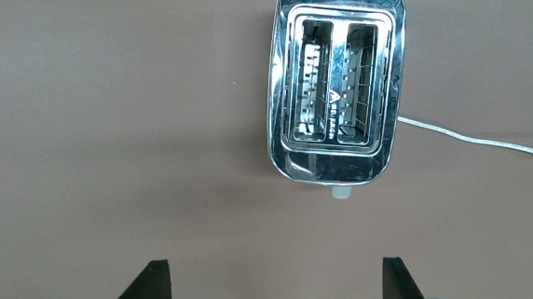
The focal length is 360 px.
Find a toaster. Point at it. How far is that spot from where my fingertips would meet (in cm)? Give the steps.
Where the fingertips would meet: pixel (276, 265), depth: about 16.4 cm
Toaster: pixel (337, 81), depth: about 42.2 cm
Ahead = object depth - fingertip depth = 42.2 - 16.4 = 25.8 cm
Right of the fingertips: about 5.4 cm
Down from the fingertips: about -12.1 cm
Straight-line distance = sqrt(ahead^2 + right^2 + down^2) = sqrt(25.8^2 + 5.4^2 + (-12.1)^2) = 29.0 cm
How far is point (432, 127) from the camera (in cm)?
61.0
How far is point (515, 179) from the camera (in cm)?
62.6
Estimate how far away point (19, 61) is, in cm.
58.6
